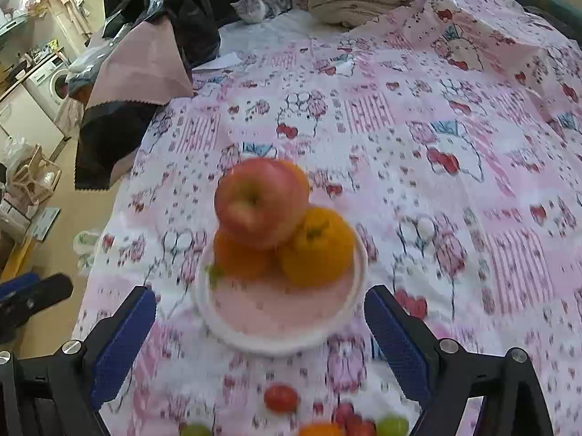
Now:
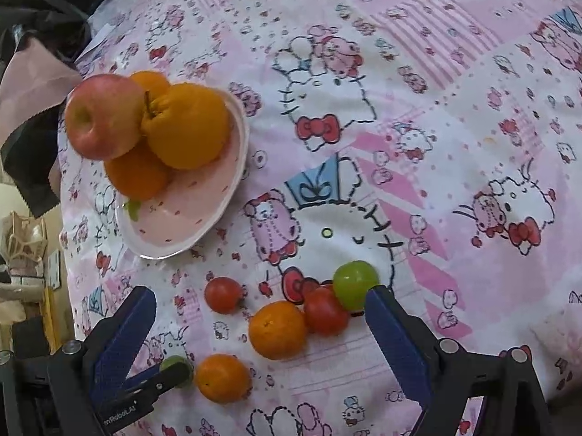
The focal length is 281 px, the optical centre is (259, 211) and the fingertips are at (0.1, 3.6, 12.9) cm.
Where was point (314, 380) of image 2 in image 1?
out of view
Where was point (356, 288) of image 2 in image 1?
[393, 432]
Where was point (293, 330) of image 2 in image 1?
out of view
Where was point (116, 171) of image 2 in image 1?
[233, 246]
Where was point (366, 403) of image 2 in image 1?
out of view
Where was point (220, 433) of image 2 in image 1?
out of view
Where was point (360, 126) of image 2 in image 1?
[441, 321]
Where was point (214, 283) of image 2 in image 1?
[278, 389]
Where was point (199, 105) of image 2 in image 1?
[344, 246]
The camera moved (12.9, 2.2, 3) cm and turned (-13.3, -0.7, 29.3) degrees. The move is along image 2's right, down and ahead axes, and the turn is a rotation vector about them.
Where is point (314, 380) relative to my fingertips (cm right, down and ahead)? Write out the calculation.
In image 1: out of view, so can't triangulate
Depth: about 17.8 cm
Right of the camera: about 4.1 cm
Down from the camera: about 12.5 cm
Offset = (right, down, depth) - fingertips = (4.1, 12.5, 17.8) - (0.1, 3.6, 12.9) = (4.0, 8.9, 4.9) cm
Between the fingers? no
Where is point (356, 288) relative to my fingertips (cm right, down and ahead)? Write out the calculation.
In image 1: (393, 432)
Lens distortion: too large to triangulate
Depth: about 16.5 cm
Right of the camera: about 6.1 cm
Down from the camera: about 4.8 cm
Offset = (right, down, depth) - fingertips = (6.1, 4.8, 16.5) - (0.1, 3.6, 12.9) = (6.0, 1.2, 3.6) cm
Between the fingers? no
